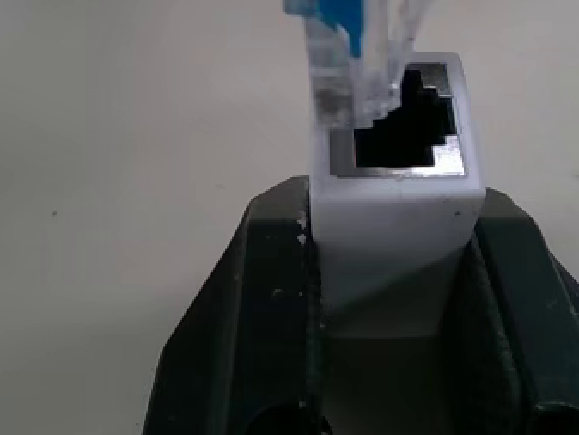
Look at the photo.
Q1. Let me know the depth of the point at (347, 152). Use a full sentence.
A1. From the viewpoint of this photo, the point at (347, 152) is 2.8 inches away.

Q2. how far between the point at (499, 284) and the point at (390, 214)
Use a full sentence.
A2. The straight-line distance between the point at (499, 284) and the point at (390, 214) is 0.5 inches.

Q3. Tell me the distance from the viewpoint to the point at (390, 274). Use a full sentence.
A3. Measured from the camera, the point at (390, 274) is 3.1 inches away.

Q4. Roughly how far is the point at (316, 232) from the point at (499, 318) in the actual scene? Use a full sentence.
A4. Going straight from the point at (316, 232) to the point at (499, 318) covers 0.8 inches.

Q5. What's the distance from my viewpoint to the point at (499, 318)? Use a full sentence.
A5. From the viewpoint of this photo, the point at (499, 318) is 2.7 inches away.

